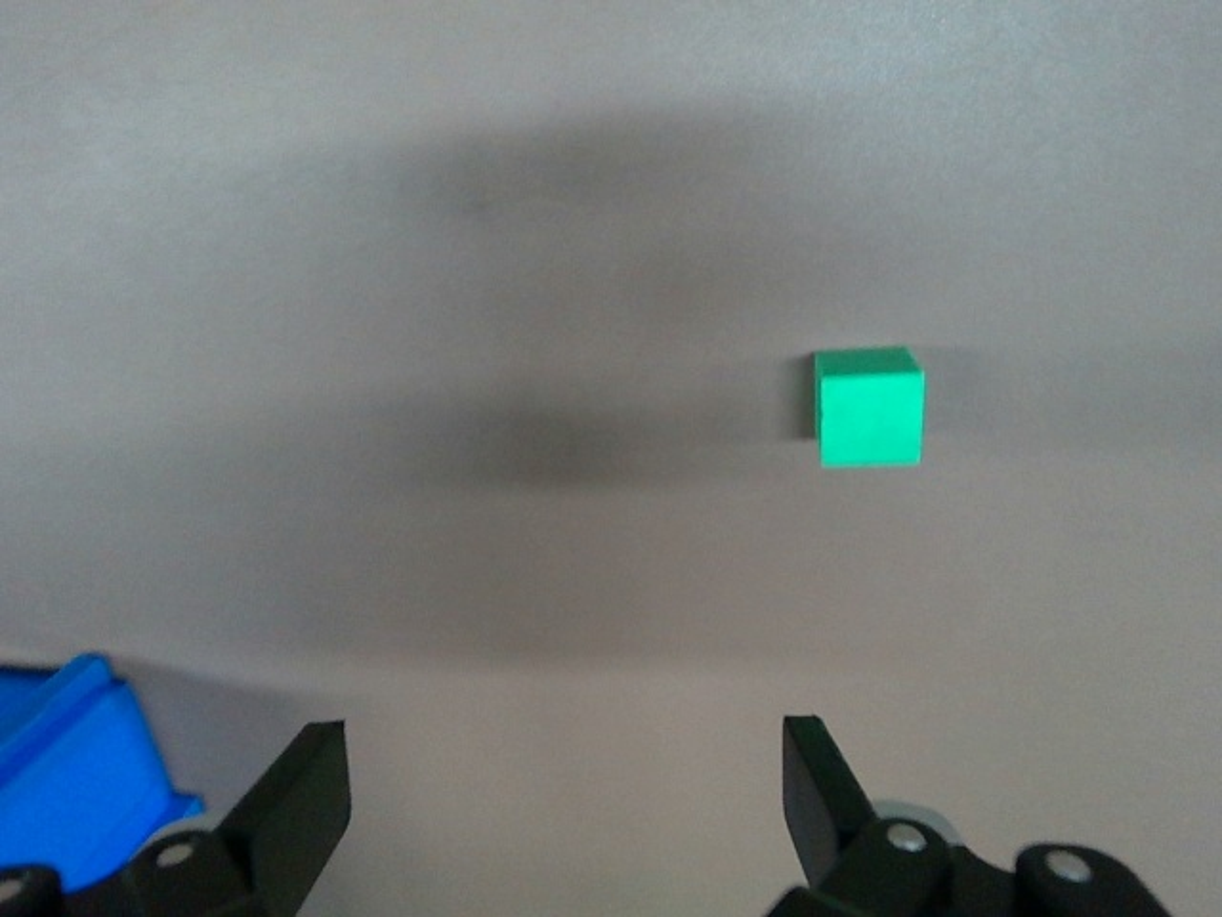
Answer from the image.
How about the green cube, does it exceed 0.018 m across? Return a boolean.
true
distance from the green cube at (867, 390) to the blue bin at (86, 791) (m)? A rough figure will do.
0.47 m
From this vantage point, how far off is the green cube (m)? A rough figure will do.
0.26 m
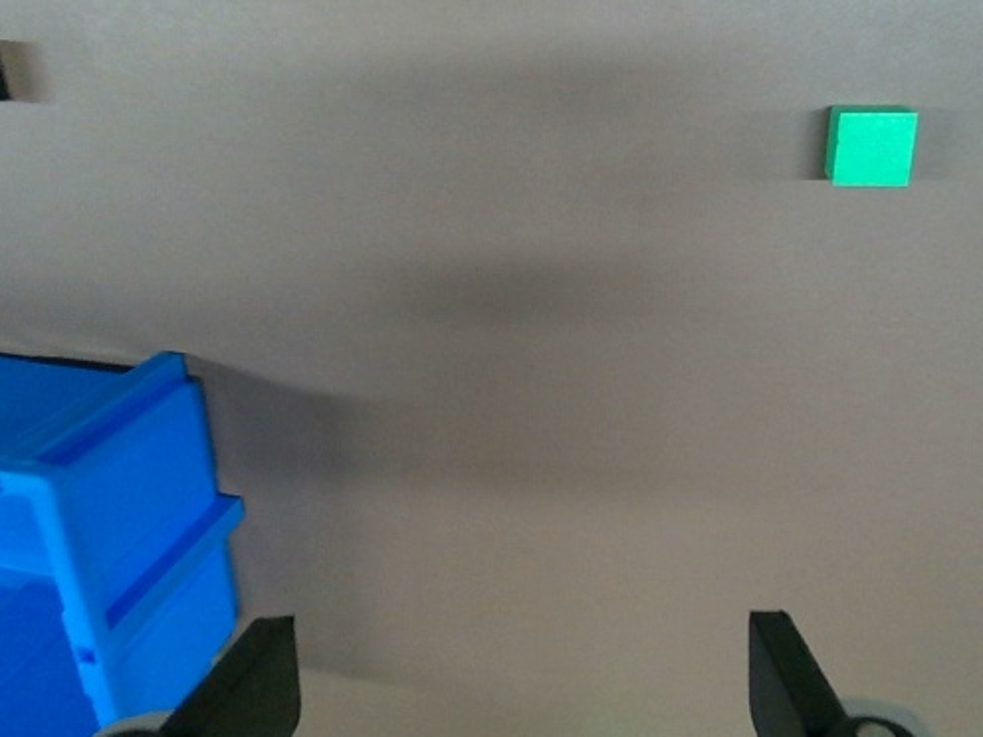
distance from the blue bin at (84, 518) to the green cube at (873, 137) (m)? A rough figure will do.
0.46 m
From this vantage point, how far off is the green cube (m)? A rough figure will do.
0.36 m
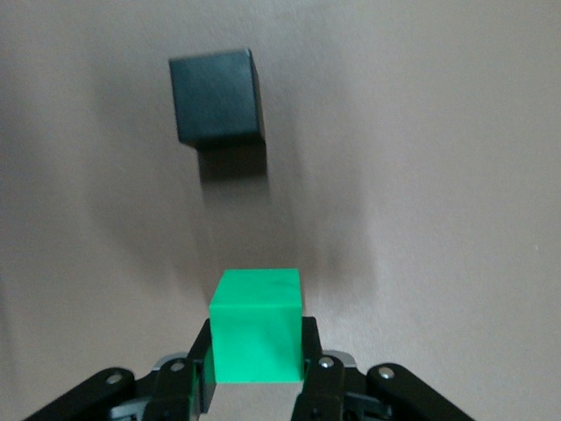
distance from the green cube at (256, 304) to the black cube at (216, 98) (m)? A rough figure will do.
0.08 m
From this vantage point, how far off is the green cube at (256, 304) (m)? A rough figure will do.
0.13 m
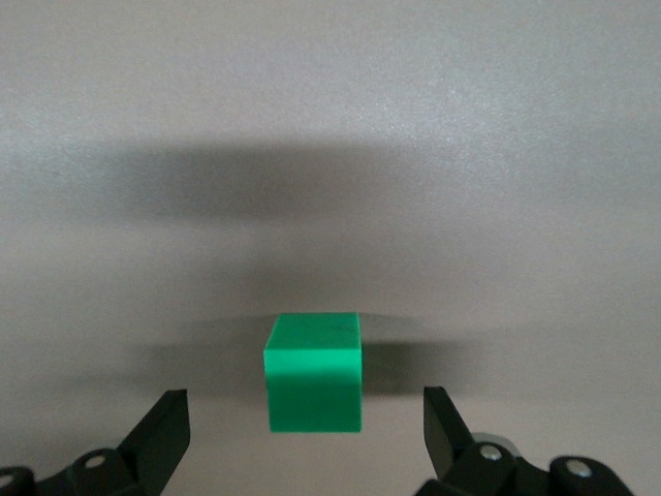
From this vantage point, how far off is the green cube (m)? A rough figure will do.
0.14 m
